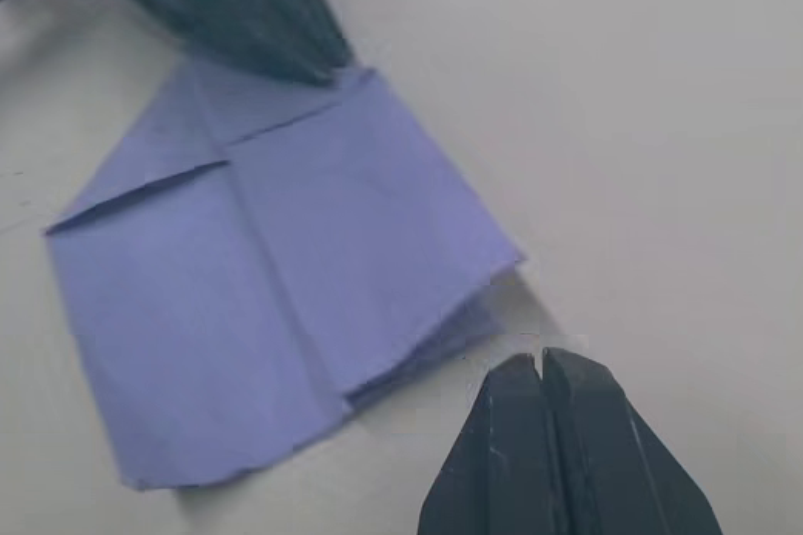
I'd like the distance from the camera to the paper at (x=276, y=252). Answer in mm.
125 millimeters
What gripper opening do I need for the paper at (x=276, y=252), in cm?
8.5 centimeters
